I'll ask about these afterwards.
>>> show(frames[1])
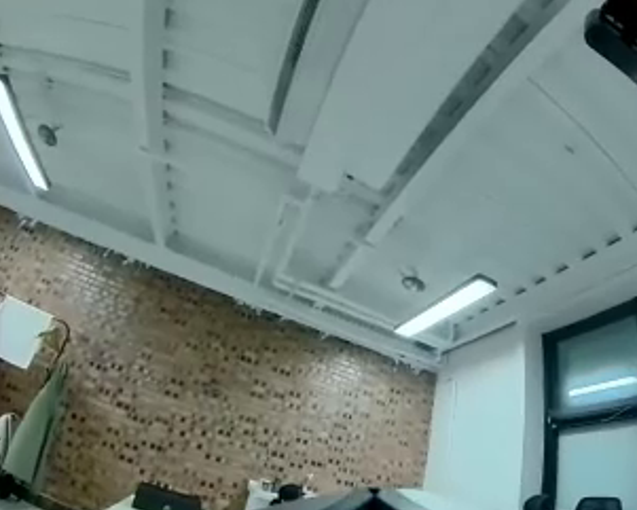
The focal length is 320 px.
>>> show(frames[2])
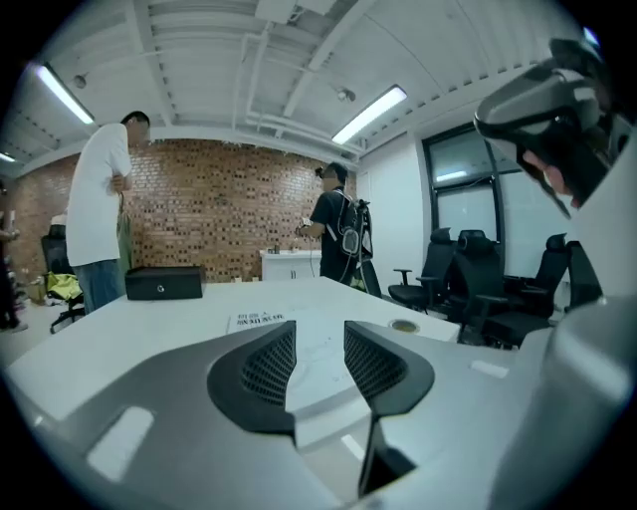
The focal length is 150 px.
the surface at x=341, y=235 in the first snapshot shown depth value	2.69 m.
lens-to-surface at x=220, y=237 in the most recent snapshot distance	1.78 m.
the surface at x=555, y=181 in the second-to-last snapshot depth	1.67 m.
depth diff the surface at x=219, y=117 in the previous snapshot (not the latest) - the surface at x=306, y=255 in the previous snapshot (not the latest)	-0.94 m.
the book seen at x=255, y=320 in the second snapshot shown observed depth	0.28 m.
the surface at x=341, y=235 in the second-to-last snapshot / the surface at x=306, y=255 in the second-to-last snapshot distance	0.49 m.
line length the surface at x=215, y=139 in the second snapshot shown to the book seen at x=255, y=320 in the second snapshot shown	2.58 m.
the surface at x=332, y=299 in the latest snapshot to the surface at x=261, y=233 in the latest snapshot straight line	1.89 m.
